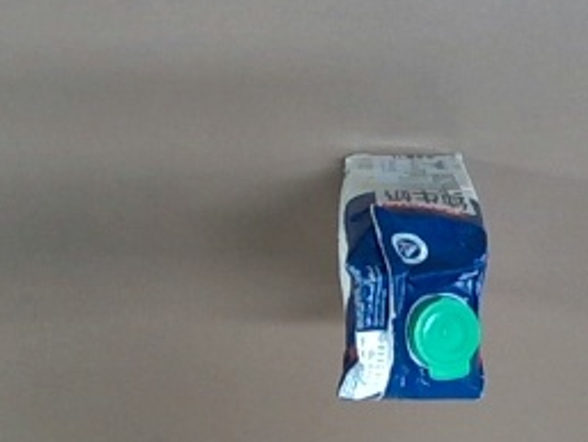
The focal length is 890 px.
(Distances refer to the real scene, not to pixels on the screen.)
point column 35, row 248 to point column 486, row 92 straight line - 31.2 cm
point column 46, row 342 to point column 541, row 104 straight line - 36.5 cm
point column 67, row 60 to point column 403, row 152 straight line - 22.1 cm
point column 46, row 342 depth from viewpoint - 62.4 cm
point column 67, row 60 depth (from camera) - 56.9 cm
